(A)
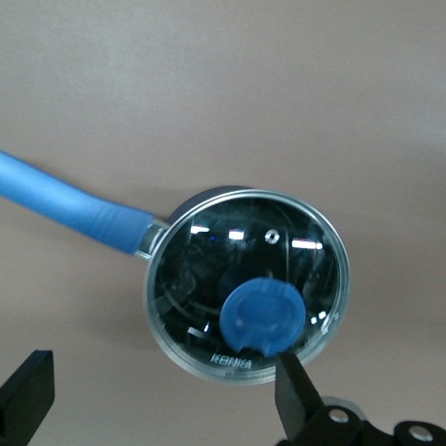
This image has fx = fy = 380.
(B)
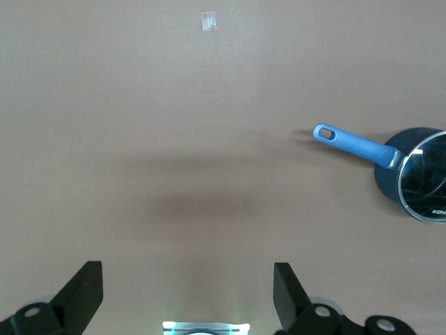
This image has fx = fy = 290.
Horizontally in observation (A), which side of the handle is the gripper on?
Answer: right
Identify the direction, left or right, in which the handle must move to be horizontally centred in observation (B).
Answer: left
